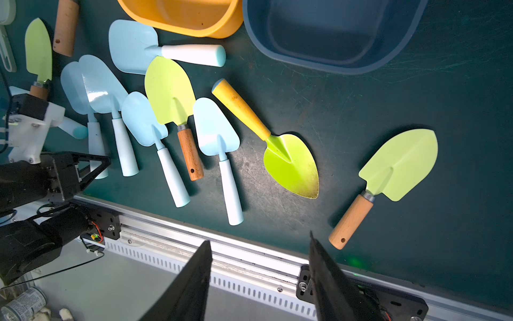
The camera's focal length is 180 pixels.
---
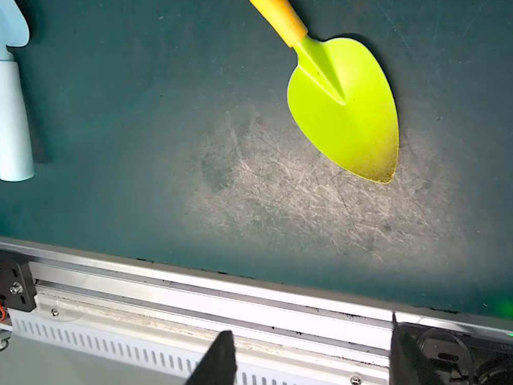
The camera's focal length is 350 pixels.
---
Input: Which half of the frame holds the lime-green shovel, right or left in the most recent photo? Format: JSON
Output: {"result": "right"}
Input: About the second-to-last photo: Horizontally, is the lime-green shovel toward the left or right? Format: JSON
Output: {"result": "right"}
